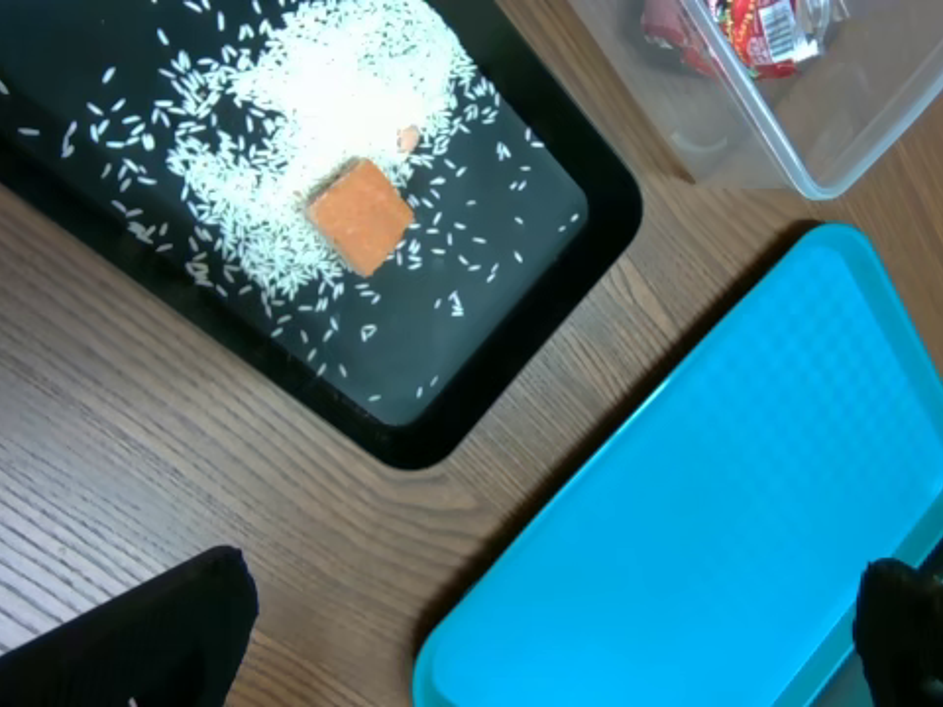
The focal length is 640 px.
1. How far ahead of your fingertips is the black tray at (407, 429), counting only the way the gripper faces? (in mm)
about 212 millimetres
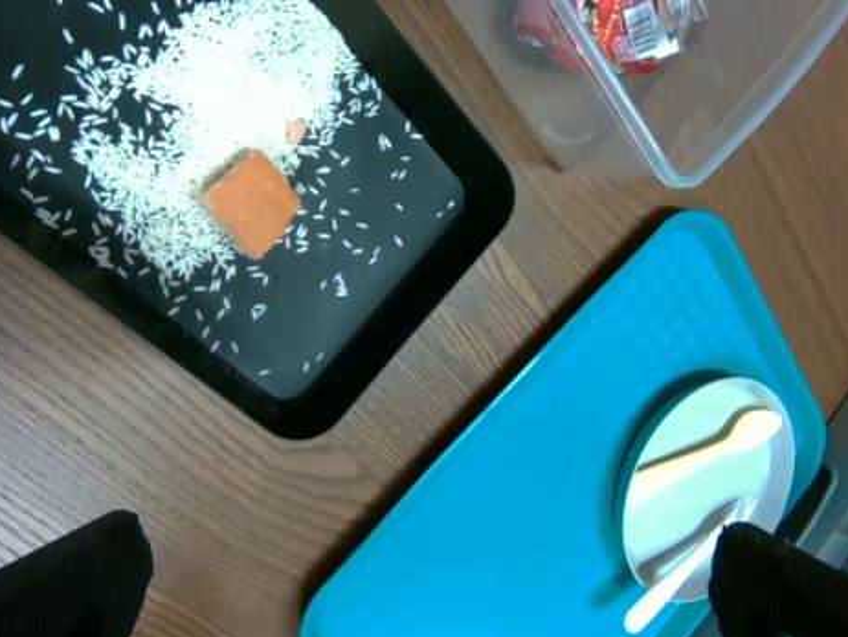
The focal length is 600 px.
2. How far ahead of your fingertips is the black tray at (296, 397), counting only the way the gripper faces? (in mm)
about 214 millimetres
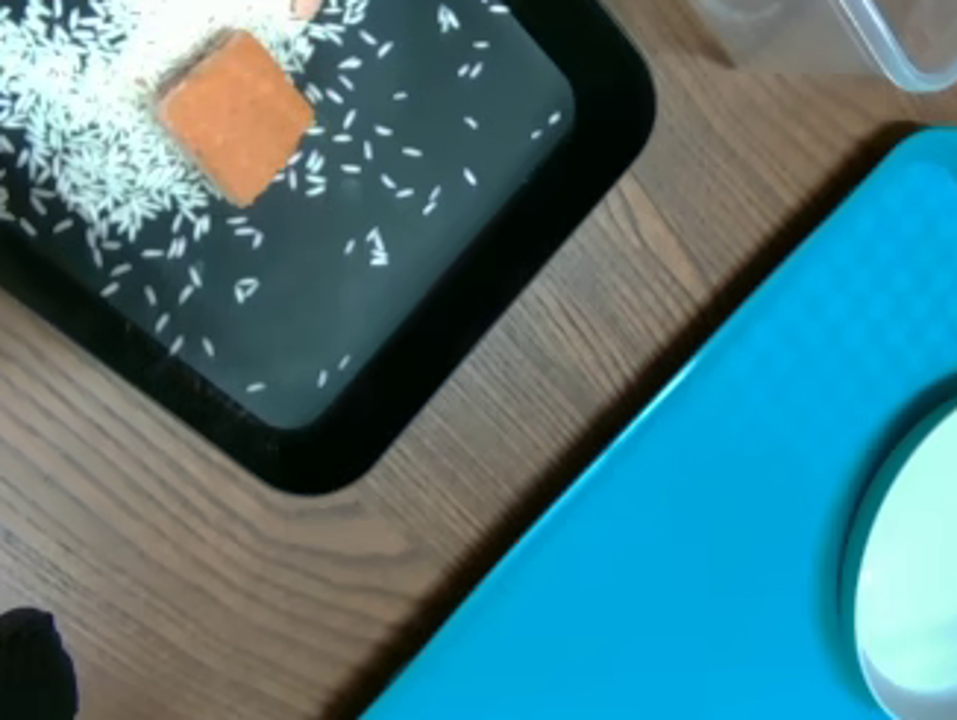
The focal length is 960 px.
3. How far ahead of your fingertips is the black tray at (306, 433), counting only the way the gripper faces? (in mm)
about 213 millimetres
